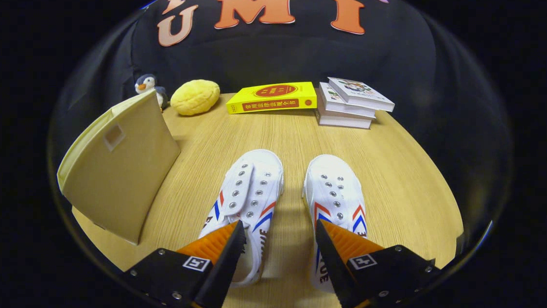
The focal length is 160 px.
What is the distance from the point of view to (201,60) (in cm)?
60.5

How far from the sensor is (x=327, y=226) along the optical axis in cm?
12.0

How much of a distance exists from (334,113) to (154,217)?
476 mm

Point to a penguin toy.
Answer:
(147, 86)

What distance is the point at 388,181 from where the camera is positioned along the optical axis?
0.776ft

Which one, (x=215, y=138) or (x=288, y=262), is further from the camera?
(x=215, y=138)

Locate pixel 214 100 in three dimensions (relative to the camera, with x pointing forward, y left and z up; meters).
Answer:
(0.482, 0.198, 0.207)

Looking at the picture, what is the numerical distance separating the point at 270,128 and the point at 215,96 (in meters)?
0.249

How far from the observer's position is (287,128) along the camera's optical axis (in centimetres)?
39.5

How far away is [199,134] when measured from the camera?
0.388m

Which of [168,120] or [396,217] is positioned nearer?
[396,217]

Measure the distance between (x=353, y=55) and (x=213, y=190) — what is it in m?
0.776

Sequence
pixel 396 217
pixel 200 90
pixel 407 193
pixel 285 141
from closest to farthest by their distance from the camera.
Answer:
pixel 396 217, pixel 407 193, pixel 285 141, pixel 200 90

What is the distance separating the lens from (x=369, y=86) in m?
0.596

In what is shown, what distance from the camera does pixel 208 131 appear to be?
15.59 inches

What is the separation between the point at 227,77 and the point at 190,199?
0.675 meters

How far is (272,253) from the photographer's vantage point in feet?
0.511

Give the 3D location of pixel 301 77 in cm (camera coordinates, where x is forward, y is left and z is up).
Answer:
(62.5, -12.2, 39.4)
